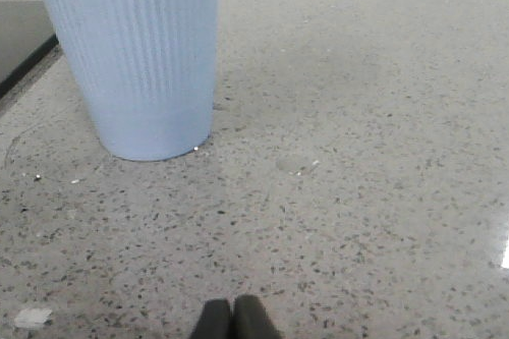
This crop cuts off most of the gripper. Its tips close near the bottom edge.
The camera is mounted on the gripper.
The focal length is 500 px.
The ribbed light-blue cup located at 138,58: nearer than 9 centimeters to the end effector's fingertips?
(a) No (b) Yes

(a) No

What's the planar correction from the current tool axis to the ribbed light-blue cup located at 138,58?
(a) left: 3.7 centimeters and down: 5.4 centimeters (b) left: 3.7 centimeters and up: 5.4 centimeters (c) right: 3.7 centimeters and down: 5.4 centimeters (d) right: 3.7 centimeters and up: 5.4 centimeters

(b) left: 3.7 centimeters and up: 5.4 centimeters

